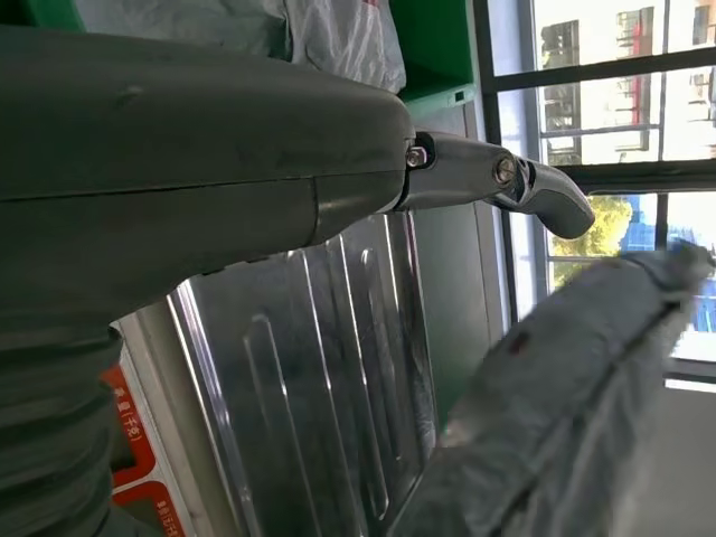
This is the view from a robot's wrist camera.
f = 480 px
Q1. So how far away from us is the spot at pixel (185, 486) in this picture? Answer in a sentence.
A1. Relative to the camera, the spot at pixel (185, 486) sits at a depth of 9.1 in.

Q2. Let me know the depth of the spot at pixel (451, 76). Answer in a sentence.
A2. The camera sees the spot at pixel (451, 76) at a depth of 16.7 in.

Q3. How far is the spot at pixel (465, 66) from me, looking through this camera? Answer in a sentence.
A3. The z-distance from the camera to the spot at pixel (465, 66) is 16.5 in.

Q4. Estimate the camera's range to the spot at pixel (138, 375). Answer in a sentence.
A4. From where the picture was taken, the spot at pixel (138, 375) is about 8.3 in away.

